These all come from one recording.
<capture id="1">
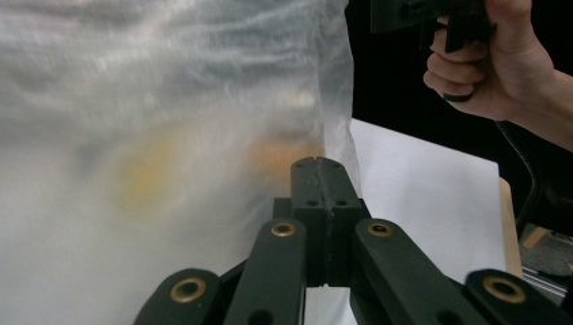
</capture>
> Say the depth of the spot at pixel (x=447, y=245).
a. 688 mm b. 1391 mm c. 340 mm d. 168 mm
c
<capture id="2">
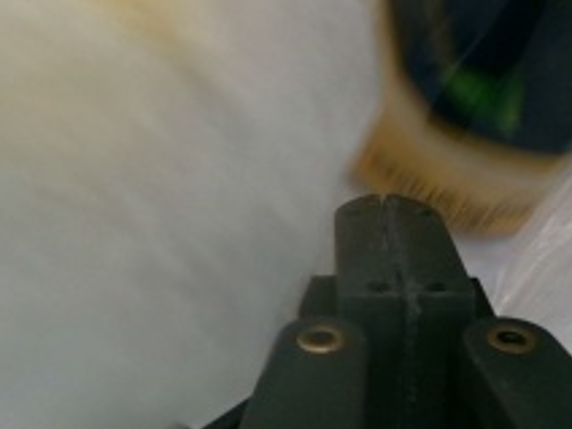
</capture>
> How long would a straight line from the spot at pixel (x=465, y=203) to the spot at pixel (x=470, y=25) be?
28 mm
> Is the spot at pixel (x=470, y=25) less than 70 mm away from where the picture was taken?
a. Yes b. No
b
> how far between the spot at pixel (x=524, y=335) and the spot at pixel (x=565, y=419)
15 mm
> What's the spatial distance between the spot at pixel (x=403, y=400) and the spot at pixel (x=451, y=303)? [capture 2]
15 mm
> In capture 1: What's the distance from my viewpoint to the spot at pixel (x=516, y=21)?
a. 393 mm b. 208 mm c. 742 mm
b
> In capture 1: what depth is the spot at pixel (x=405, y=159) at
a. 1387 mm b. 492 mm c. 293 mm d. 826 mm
b
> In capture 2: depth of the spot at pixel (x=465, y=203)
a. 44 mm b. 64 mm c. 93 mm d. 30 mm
c
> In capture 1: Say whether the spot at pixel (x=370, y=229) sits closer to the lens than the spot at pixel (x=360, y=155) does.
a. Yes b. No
a
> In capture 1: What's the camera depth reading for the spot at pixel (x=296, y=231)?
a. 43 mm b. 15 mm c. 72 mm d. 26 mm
c
